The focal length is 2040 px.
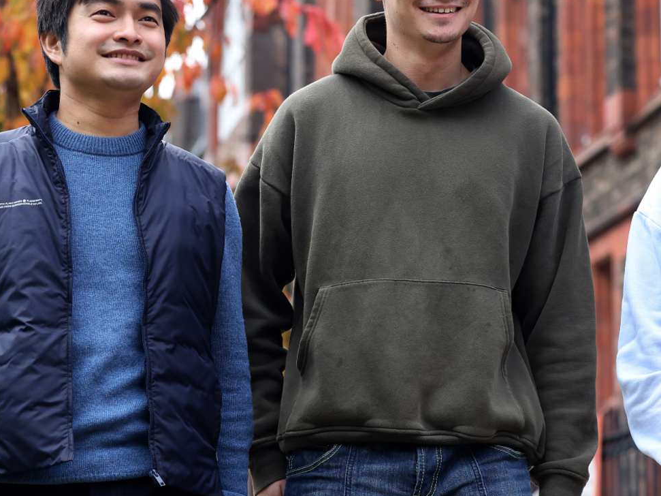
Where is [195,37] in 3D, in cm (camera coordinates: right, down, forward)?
(-77, -120, 1154)

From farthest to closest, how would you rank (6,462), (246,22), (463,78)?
1. (246,22)
2. (463,78)
3. (6,462)

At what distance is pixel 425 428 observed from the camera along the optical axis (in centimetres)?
444

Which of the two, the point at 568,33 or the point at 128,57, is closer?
the point at 128,57

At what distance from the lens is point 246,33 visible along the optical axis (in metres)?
42.4

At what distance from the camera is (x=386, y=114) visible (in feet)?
15.6

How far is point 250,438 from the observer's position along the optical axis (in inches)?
180

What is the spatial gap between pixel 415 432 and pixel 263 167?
0.82 m

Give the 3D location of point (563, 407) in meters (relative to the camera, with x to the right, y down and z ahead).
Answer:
(0.53, 0.36, 4.66)

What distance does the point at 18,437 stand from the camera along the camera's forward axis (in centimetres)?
411

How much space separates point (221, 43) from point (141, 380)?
7.63m

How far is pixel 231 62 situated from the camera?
166 ft

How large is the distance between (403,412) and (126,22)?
3.50 feet

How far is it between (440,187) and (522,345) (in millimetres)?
418

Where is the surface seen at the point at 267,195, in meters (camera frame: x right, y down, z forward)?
(-0.15, -0.12, 4.83)

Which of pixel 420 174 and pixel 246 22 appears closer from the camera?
pixel 420 174

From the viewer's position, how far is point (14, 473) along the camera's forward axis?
163 inches

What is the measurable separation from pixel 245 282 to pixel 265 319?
0.11 metres

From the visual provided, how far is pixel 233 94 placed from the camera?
11.3 m

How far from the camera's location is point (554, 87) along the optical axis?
25.4 metres

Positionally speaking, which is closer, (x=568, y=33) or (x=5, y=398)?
(x=5, y=398)

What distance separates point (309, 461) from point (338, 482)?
107 millimetres

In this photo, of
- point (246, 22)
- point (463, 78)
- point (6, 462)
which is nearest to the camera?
point (6, 462)
